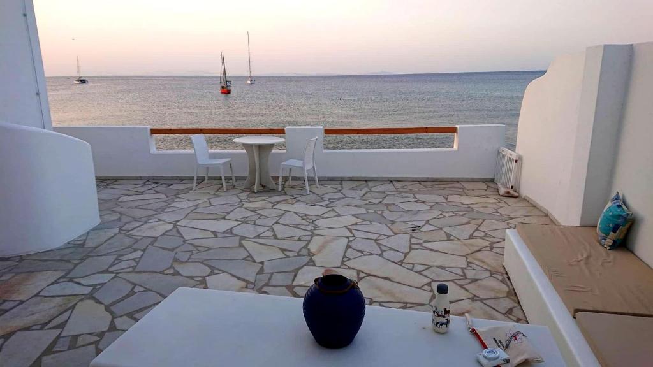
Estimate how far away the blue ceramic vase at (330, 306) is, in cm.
154.0
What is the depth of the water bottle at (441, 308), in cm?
169.0
